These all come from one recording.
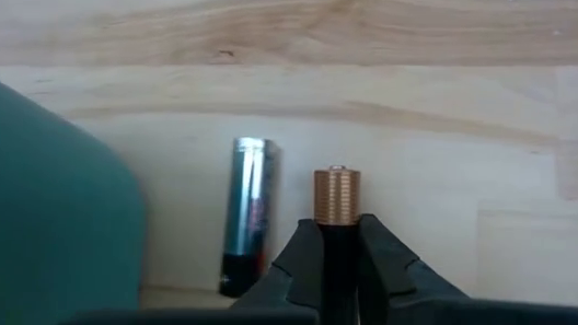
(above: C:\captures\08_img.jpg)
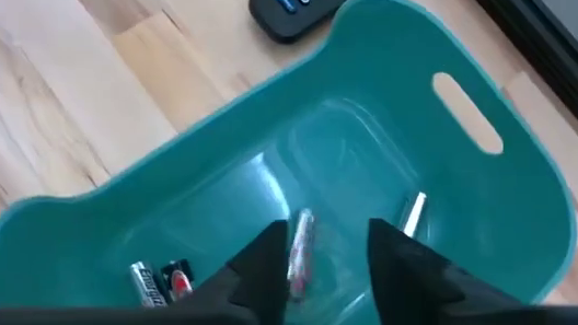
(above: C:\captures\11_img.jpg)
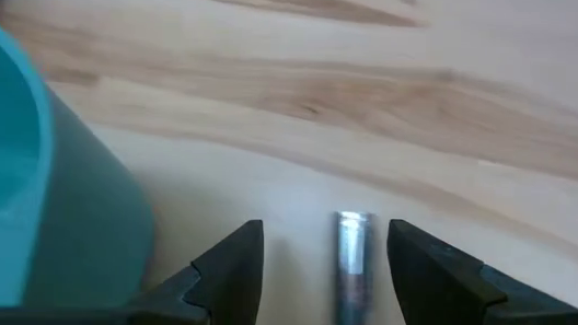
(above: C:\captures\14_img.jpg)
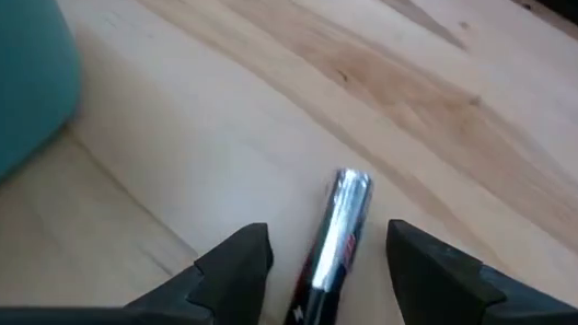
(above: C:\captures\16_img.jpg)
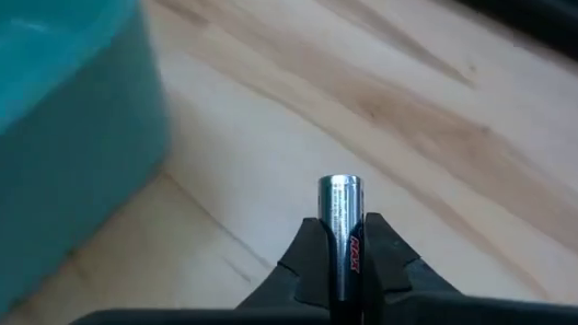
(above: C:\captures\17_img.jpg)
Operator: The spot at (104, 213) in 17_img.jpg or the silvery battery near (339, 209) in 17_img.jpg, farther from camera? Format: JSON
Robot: {"value": "spot at (104, 213) in 17_img.jpg"}
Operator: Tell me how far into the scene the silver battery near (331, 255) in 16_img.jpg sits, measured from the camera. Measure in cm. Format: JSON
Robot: {"value_cm": 10.1}
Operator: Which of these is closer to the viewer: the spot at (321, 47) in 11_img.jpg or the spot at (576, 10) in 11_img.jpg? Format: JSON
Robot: {"value": "spot at (321, 47) in 11_img.jpg"}
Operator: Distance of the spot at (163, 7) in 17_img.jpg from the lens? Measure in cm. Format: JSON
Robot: {"value_cm": 19.5}
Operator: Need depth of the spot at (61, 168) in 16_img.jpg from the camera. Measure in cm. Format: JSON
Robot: {"value_cm": 10.7}
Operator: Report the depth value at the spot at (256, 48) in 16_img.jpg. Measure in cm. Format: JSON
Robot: {"value_cm": 13.0}
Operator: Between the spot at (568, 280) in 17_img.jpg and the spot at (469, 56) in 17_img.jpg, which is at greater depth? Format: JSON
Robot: {"value": "spot at (469, 56) in 17_img.jpg"}
